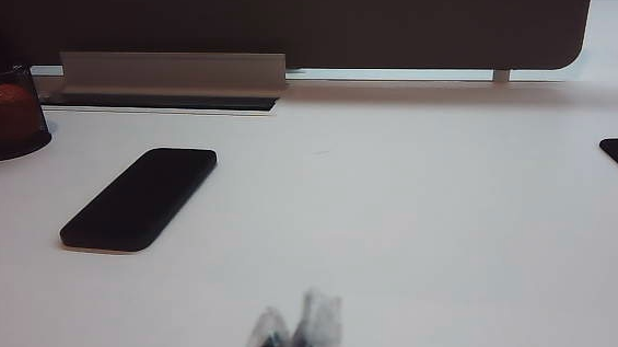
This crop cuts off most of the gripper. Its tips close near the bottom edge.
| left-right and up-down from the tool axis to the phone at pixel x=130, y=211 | 18.3cm left, 20.3cm down |
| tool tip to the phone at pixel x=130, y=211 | 39.8cm |
